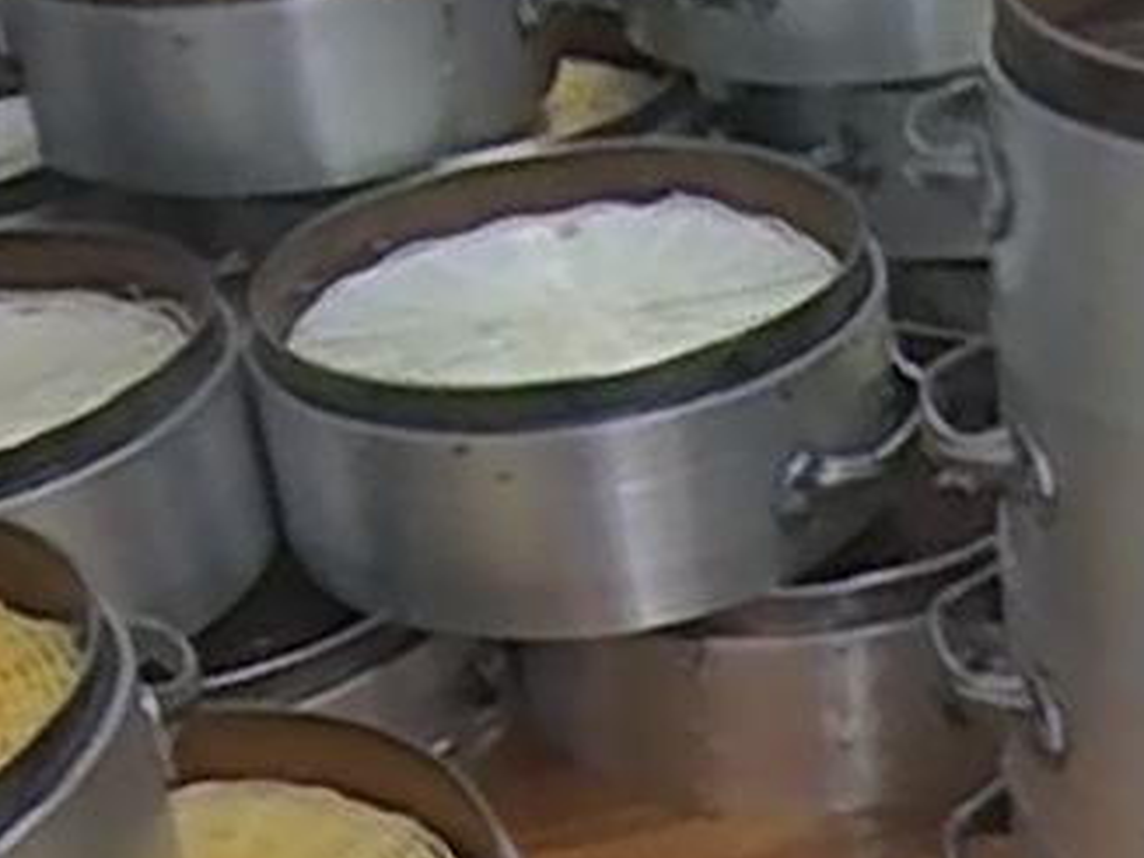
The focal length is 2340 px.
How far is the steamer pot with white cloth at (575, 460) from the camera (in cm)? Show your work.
Edges: (249, 389), (906, 389)
Real size ≈ 20.4 cm
Size in pixels = 906 - 249 = 657 px
Distance from the camera = focal length × real size / size in pixels = 2340 × 20.4 / 657 = 72.7 cm
